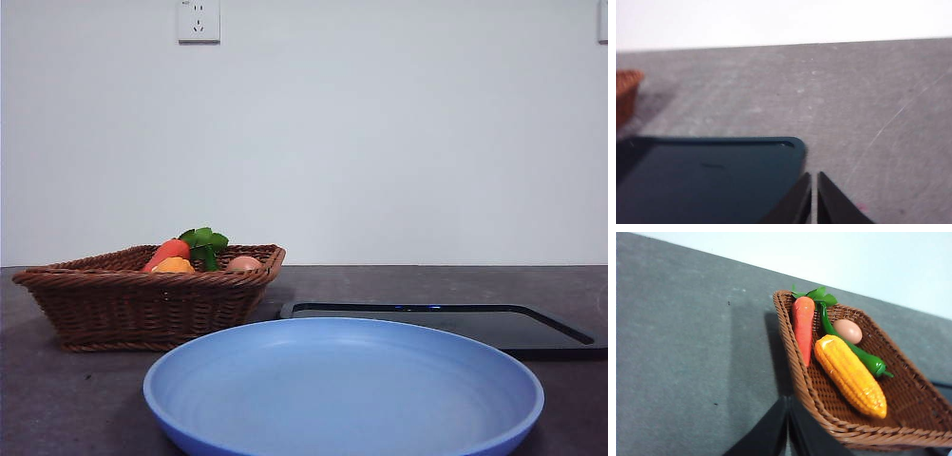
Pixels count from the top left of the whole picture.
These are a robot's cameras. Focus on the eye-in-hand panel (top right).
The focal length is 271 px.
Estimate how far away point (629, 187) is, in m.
0.308
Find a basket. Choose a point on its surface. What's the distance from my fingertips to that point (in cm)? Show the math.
Where the fingertips would meet: pixel (814, 180), depth ≈ 12.3 cm
Basket: pixel (627, 93), depth ≈ 40.7 cm
Forward = object depth - fingertip depth = 40.7 - 12.3 = 28.4 cm
Right of the fingertips ≈ -27.8 cm
Down from the fingertips ≈ -6.0 cm
Straight-line distance = sqrt(forward^2 + right^2 + down^2) = sqrt(28.4^2 + (-27.8)^2 + (-6.0)^2) = 40.2 cm
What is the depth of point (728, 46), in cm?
74.5
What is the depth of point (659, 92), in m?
0.528
